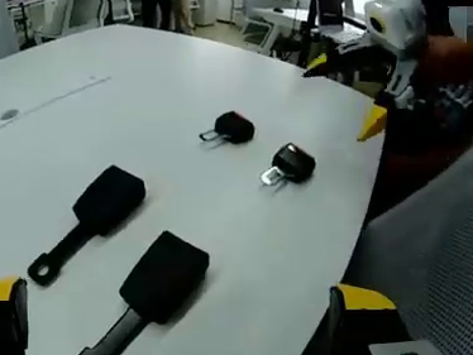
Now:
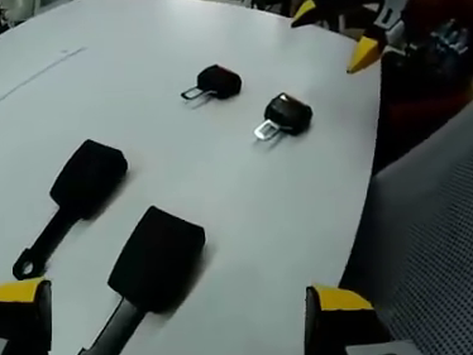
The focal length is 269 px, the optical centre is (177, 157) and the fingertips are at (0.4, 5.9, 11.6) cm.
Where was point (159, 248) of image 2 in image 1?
[168, 267]
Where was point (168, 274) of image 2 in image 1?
[173, 291]
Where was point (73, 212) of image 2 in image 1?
[92, 228]
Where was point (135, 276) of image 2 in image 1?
[145, 289]
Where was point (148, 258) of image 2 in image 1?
[159, 273]
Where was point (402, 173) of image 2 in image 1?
[392, 221]
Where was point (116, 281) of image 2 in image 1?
[127, 291]
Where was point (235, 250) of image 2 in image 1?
[236, 277]
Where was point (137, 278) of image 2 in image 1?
[146, 291]
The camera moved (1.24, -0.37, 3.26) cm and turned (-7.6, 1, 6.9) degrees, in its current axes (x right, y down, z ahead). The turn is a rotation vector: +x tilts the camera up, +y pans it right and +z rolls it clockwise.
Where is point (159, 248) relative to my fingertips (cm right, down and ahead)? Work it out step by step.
Match in image 1: (168, 267)
Lens distortion: too large to triangulate
Depth ≈ 18.8 cm
Right of the camera ≈ -1.3 cm
Down from the camera ≈ 6.6 cm
From the fingertips = (right, down, depth) − fingertips = (-1.3, 6.6, 18.8) − (0.4, 5.9, 11.6) = (-1.7, 0.7, 7.2) cm
If I closed now, would that point be between the fingertips? no
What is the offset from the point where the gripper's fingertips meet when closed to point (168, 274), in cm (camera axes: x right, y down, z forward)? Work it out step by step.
Match in image 1: (173, 291)
Lens distortion: too large to triangulate
Depth ≈ 17.6 cm
Right of the camera ≈ -0.6 cm
Down from the camera ≈ 8.2 cm
From the fingertips = (right, down, depth) − fingertips = (-0.6, 8.2, 17.6) − (0.4, 5.9, 11.6) = (-1.0, 2.3, 6.0) cm
If I closed now, would that point be between the fingertips? no
